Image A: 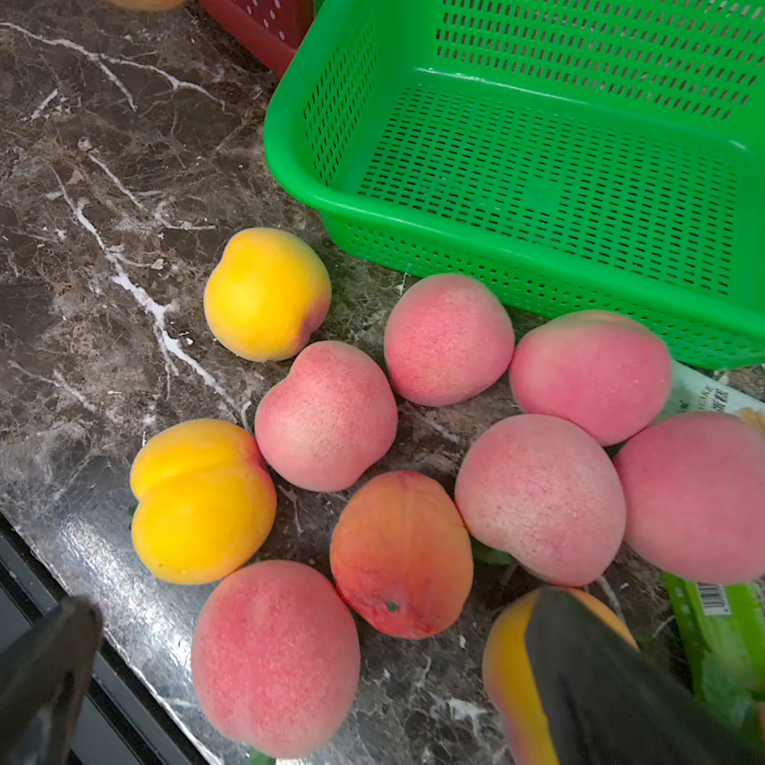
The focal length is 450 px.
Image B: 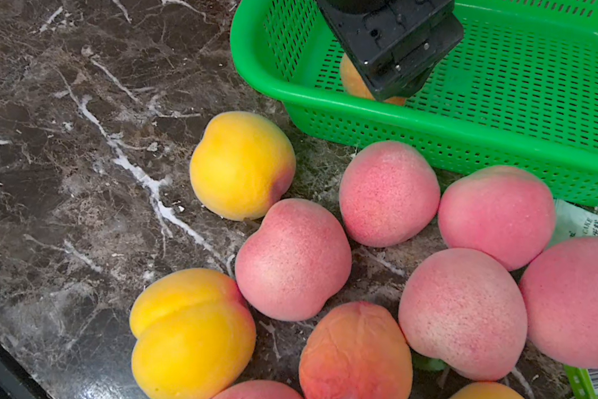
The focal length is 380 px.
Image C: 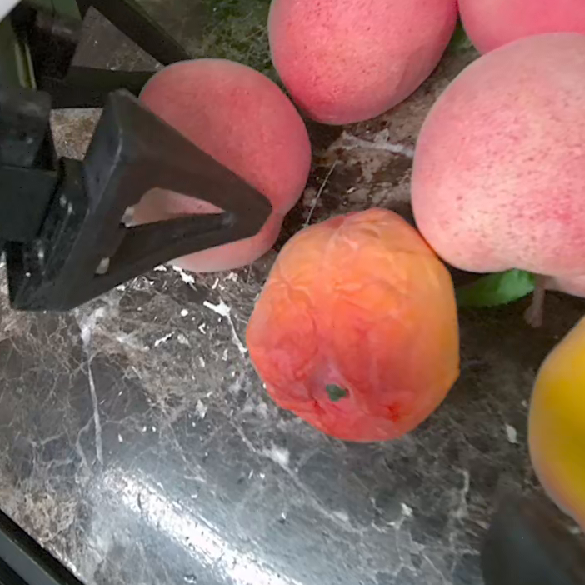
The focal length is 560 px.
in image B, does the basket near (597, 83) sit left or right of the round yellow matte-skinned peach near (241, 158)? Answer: right
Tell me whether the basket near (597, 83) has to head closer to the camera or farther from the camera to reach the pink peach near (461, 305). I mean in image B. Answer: closer
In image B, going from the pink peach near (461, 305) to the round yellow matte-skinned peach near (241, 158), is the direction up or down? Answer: up
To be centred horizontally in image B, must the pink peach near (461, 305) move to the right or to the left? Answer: left
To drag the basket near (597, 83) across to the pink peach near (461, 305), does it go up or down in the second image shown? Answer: down
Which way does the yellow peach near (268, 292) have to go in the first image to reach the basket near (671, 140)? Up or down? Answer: up
